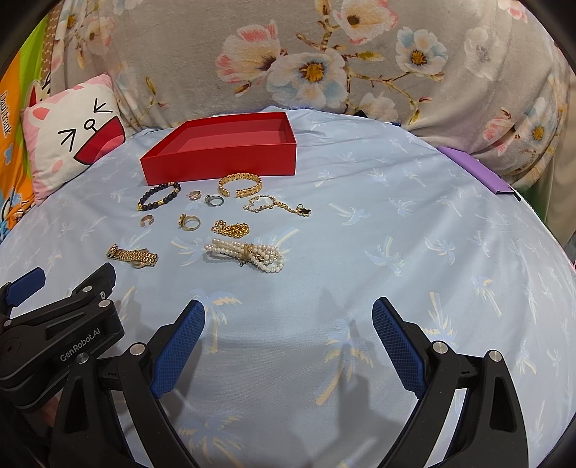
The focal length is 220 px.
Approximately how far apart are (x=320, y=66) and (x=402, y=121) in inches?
11.84

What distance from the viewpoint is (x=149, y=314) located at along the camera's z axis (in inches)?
5.70

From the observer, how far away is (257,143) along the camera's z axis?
16.70 inches

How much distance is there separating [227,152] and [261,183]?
0.219ft

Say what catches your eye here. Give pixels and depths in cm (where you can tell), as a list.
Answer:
- gold chain (230, 228)
- dark bead bracelet (158, 196)
- cartoon cat pillow (70, 133)
- floral blanket (323, 54): 42.5 cm
- thin chain bracelet (284, 207)
- gold cuff (239, 184): 29.6 cm

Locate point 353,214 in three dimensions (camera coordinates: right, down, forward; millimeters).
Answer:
(74, -32, 249)

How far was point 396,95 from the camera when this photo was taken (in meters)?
0.491

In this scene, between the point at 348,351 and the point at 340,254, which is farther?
the point at 340,254

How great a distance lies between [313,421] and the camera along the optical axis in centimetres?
9.8

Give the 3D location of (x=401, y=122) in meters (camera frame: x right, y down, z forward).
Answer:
(0.348, -0.373, 0.559)

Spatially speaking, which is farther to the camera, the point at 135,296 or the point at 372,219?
the point at 372,219

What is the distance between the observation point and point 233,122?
0.458 metres

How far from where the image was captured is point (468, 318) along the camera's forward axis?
14.1 cm

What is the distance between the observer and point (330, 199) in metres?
0.273

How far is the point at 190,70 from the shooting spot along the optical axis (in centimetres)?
44.0

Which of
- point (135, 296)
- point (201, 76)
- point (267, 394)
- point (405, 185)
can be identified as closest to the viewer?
point (267, 394)

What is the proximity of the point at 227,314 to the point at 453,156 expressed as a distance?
2.296 feet

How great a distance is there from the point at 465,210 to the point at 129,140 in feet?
2.575
